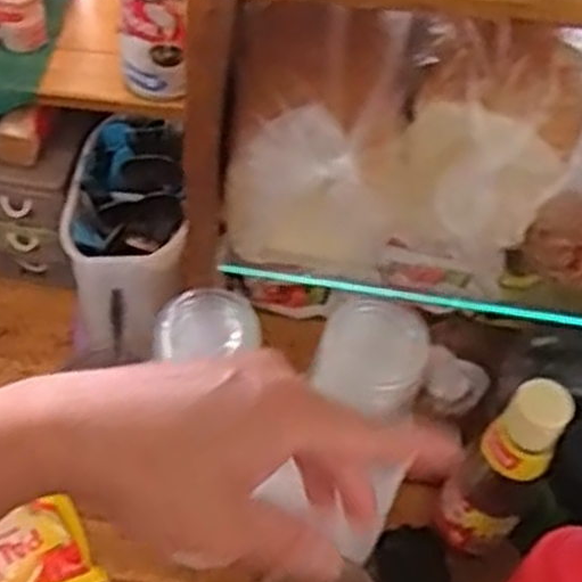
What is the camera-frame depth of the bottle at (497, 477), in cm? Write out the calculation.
Edge pixels: (566, 387), (450, 548)
True span across the line of sight ≈ 13.7 cm
Span in pixels = √((566 - 450)² + (548 - 387)²) = 198 px
Focal length ≈ 910 px
Distance from the camera = focal length · true span / span in pixels = 910 · 13.7 / 198 = 63.0 cm
